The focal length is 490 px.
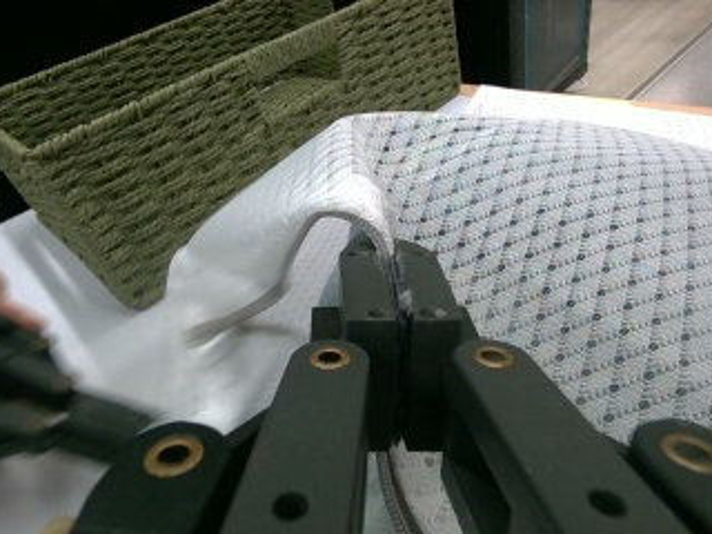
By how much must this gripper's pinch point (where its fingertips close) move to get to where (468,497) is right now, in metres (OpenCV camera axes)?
(0.008, 0.027, -0.043)

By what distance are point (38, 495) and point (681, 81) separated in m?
2.171

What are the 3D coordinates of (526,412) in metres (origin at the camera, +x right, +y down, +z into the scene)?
(0.022, 0.019, 0.061)

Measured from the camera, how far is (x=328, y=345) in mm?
77

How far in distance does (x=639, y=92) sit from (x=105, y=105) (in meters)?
1.878

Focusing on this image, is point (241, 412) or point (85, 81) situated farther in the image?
point (85, 81)

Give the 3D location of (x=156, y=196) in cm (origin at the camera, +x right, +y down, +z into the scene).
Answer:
(-12.8, -4.5, 30.9)

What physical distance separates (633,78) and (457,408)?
219.6 cm

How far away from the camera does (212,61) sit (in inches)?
21.59

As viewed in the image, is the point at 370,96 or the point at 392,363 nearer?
the point at 392,363

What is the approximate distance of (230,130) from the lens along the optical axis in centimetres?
32.8

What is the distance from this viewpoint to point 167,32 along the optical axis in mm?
509

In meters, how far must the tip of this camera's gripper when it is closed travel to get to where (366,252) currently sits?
0.013

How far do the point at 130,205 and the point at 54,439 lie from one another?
0.156 m

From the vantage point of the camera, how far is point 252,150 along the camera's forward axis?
344 millimetres

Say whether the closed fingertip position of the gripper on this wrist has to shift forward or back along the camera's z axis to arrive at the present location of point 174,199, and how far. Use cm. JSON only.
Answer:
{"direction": "forward", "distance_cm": 20.5}

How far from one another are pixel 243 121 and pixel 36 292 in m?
0.220

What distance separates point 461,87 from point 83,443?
0.451m

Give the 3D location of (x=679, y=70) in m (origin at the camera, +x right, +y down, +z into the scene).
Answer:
(1.227, -0.748, 1.820)

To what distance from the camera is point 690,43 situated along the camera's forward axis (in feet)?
6.423

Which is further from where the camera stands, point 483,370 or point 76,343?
point 76,343

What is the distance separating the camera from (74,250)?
1.269 ft

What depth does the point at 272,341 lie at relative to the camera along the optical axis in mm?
277

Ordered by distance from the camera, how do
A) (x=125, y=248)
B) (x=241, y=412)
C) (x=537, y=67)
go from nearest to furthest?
1. (x=241, y=412)
2. (x=125, y=248)
3. (x=537, y=67)

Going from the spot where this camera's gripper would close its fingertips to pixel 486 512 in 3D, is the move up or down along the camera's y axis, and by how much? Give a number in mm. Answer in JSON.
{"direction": "down", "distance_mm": 27}

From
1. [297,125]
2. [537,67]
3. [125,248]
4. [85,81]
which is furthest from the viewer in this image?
[537,67]

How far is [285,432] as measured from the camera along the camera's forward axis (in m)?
0.058
